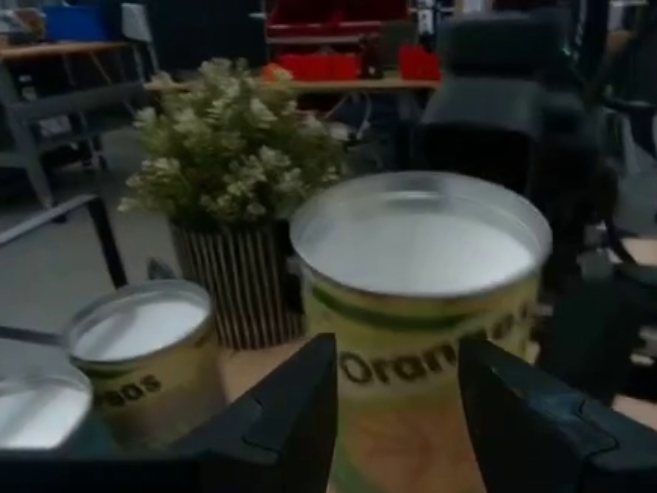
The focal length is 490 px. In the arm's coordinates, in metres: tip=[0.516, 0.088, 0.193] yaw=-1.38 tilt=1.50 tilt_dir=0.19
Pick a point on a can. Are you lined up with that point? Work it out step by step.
Can: at (139, 337)
Where the gripper would land, going straight down: below the image
Offset right in the image ≈ -0.110 m
Offset up in the image ≈ 0.094 m
Image right, in the arm's axes = (cos(yaw), sin(yaw)) = (cos(-1.38), sin(-1.38)) = (0.190, -0.982)
Image up, in the arm's axes = (-sin(yaw), cos(yaw)) = (0.982, 0.190)
Move = offset right × image right + offset up × image up = -0.110 × (0.190, -0.982) + 0.094 × (0.982, 0.190) = (0.071, 0.126) m
Target = tip + move = (0.516, 0.088) + (0.071, 0.126) = (0.587, 0.214) m
Length of the move = √(0.071² + 0.126²) = 0.145 m
Lined up (within 0.02 m)? 0.145 ≥ 0.02, so no
